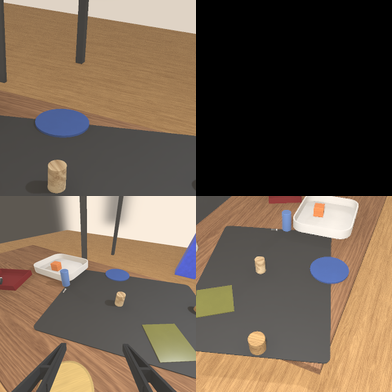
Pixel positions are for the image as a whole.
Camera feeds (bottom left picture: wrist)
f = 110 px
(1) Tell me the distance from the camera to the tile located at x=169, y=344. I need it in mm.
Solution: 252 millimeters
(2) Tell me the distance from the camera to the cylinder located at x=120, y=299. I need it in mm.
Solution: 315 millimeters
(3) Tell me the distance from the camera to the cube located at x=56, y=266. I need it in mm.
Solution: 461 millimeters
